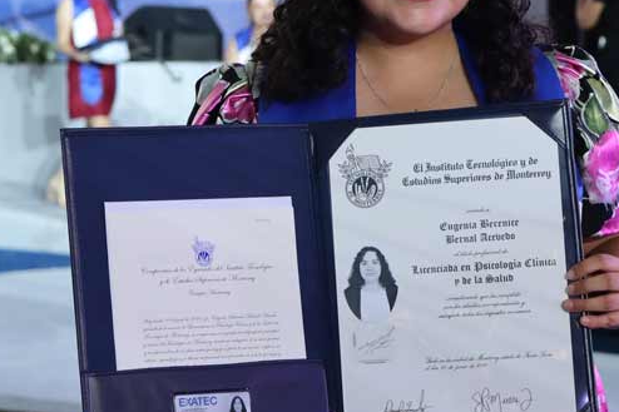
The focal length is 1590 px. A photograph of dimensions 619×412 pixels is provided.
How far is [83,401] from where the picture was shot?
1.66 metres

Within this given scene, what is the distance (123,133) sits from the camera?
1.69 metres

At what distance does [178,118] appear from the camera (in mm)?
12823

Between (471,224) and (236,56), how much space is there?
10303 mm

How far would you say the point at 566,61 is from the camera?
1995 mm

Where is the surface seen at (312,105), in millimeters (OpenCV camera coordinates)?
(4, -122, 1934)

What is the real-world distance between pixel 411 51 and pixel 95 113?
9.42 metres

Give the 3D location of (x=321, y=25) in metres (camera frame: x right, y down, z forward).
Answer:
(0.01, -0.22, 1.95)

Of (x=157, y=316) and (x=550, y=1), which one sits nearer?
(x=157, y=316)

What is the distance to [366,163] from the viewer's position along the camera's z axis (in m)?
1.70

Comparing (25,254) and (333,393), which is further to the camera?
(25,254)

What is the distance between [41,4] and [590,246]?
44.3 feet

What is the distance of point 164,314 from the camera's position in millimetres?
1683

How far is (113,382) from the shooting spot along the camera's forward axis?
5.50 ft

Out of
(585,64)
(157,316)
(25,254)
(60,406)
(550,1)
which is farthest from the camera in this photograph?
(550,1)

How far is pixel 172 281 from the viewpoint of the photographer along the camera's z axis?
1.69 metres

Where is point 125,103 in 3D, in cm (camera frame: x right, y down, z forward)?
(-144, -81, 1249)

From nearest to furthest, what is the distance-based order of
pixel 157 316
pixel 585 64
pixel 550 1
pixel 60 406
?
pixel 157 316 → pixel 585 64 → pixel 60 406 → pixel 550 1

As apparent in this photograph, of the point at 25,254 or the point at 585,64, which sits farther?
the point at 25,254

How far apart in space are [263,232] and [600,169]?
17.8 inches

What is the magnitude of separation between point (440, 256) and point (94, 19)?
9569 millimetres

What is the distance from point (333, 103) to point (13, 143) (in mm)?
10460

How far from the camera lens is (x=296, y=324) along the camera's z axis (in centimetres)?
170
